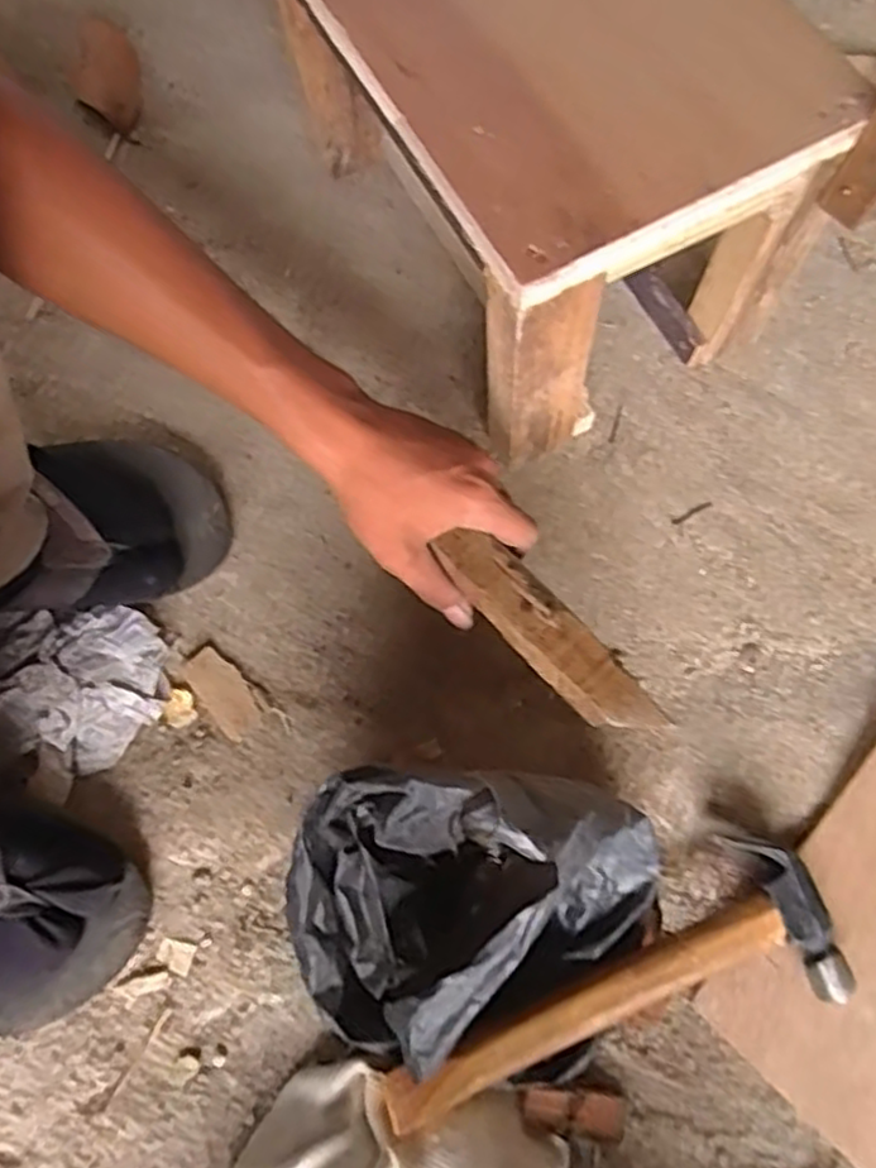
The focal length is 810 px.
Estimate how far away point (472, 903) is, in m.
0.34
